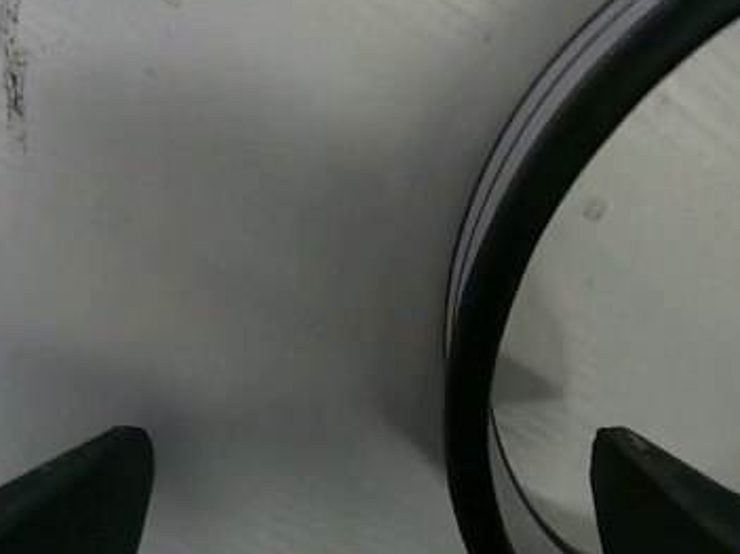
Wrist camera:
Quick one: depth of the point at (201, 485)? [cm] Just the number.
16.1
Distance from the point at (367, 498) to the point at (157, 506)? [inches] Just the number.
1.7
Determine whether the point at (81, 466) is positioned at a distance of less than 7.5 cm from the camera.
no
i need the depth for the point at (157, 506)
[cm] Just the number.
16.1
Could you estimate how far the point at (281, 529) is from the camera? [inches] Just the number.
6.6
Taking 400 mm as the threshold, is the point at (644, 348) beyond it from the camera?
no
